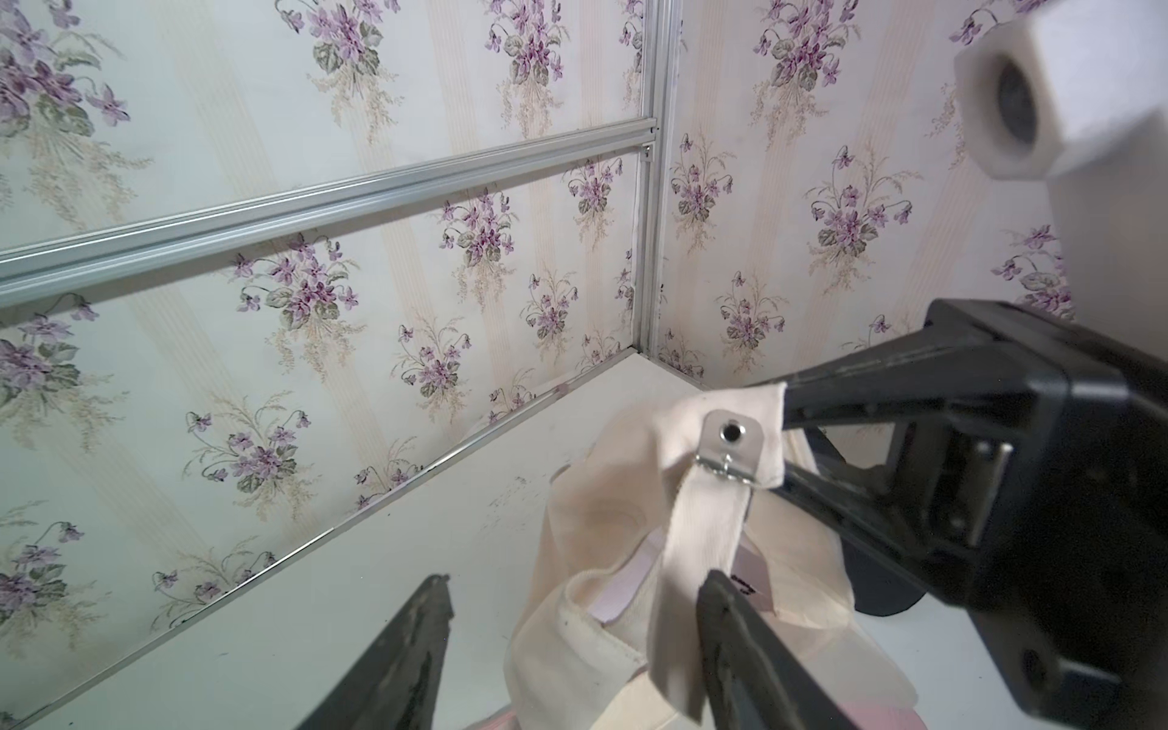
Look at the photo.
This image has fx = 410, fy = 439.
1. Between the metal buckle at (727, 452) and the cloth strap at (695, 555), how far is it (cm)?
2.9 cm.
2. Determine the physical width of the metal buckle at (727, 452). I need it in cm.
1.8 cm.
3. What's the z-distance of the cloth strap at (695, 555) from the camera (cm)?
10.7 cm.
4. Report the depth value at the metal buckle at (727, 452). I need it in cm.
11.9 cm.
